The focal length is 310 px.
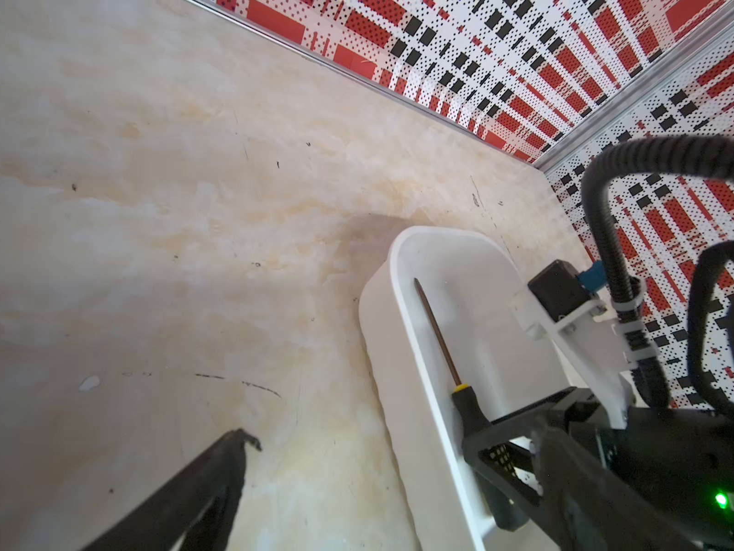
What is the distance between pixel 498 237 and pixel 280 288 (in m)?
0.359

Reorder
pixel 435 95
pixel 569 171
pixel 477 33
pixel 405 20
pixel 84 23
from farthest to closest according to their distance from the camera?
pixel 569 171 > pixel 435 95 > pixel 477 33 > pixel 405 20 > pixel 84 23

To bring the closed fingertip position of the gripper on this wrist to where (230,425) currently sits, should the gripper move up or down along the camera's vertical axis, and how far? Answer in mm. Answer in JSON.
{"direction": "down", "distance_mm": 28}

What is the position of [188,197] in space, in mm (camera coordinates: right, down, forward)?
(-124, -51, 225)

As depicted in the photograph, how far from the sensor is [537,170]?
743 millimetres

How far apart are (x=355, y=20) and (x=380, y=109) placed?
0.102 metres

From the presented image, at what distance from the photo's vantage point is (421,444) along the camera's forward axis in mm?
174

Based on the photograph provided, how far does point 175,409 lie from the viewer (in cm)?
16.7

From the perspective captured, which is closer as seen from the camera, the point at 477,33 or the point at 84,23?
the point at 84,23

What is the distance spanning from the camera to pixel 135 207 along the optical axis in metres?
0.204

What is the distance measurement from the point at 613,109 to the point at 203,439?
2.880 ft

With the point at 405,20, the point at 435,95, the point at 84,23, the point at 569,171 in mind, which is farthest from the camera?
the point at 569,171

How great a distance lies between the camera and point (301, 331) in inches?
8.75

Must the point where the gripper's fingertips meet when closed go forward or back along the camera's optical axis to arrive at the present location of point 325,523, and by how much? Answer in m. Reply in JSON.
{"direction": "forward", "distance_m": 0.082}

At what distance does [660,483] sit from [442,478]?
0.101 m

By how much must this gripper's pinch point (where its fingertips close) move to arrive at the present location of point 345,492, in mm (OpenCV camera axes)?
(-19, 74, 94)

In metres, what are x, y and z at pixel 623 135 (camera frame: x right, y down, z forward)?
(0.562, -0.288, 0.631)

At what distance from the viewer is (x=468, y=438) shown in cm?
22.0

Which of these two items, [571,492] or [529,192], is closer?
[571,492]

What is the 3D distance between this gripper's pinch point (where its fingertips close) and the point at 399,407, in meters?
0.102

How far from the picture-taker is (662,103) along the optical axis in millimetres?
576

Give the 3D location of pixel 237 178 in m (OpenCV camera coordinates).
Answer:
(-0.103, -0.073, 0.255)

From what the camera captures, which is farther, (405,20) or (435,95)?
(435,95)

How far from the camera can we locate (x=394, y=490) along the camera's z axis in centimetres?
20.4

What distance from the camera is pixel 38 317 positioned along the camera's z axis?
6.20 inches

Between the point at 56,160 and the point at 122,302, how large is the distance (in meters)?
0.092

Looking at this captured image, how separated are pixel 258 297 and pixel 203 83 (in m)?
0.199
